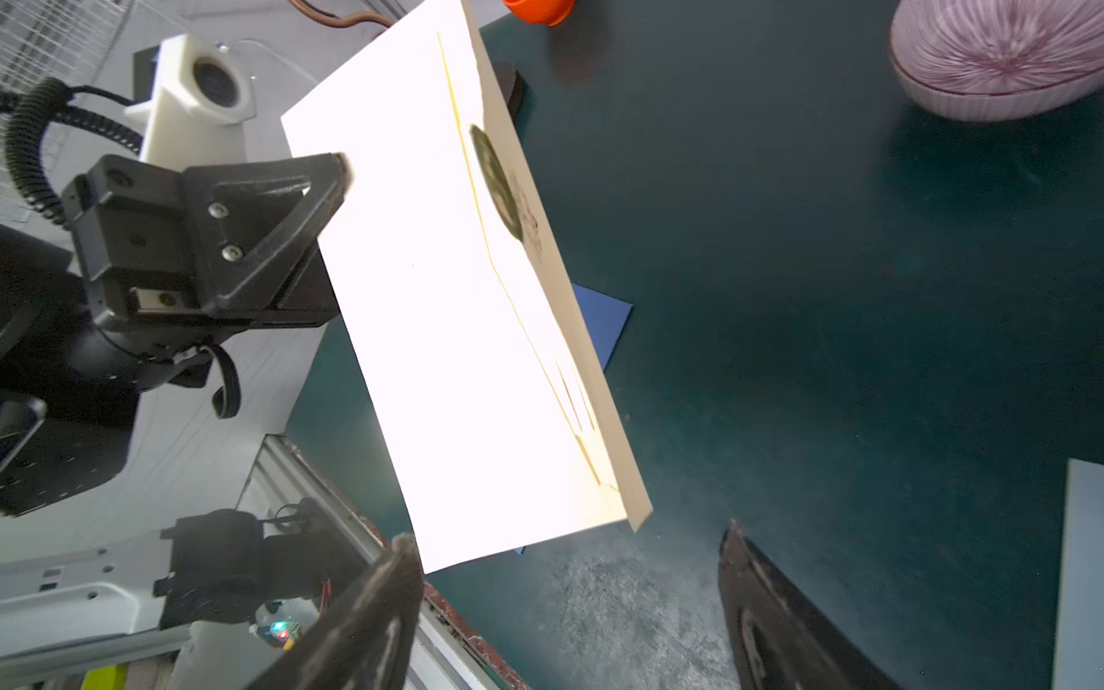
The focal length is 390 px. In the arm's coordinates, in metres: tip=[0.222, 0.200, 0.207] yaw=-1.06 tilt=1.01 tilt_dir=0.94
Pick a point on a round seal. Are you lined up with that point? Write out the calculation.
Round seal: pixel (495, 173)
Spot straight below the gripper: (733, 538)
Offset right in the image ≈ -0.027 m
Offset up in the image ≈ 0.124 m
Image right, in the arm's axes = (cos(yaw), sin(yaw)) = (cos(-1.06), sin(-1.06)) = (0.489, -0.872)
Image up, in the arm's axes = (-sin(yaw), cos(yaw)) = (0.872, 0.489)
Move = offset right · image right + offset up · image up = -0.027 · (0.489, -0.872) + 0.124 · (0.872, 0.489) = (0.095, 0.084) m
Target = tip + move = (0.222, 0.200) + (0.095, 0.084) = (0.317, 0.284) m
Distance to move = √(0.095² + 0.084²) = 0.127 m
Lined up (within 0.02 m)? 0.127 ≥ 0.02, so no
